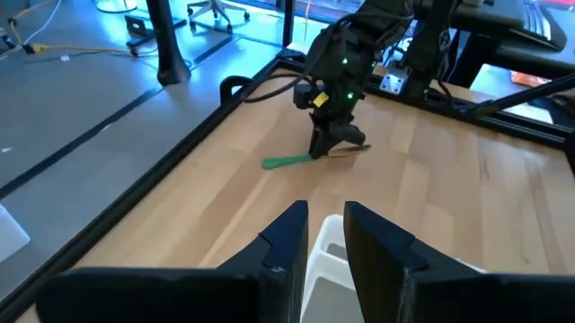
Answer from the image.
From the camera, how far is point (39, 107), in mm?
1916 millimetres
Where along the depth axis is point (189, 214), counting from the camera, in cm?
45.3 centimetres
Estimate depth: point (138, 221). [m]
0.438 metres
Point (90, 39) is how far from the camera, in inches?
104.1 inches
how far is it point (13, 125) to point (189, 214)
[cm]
207.0 centimetres
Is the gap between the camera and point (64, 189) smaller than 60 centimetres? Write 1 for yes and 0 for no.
0
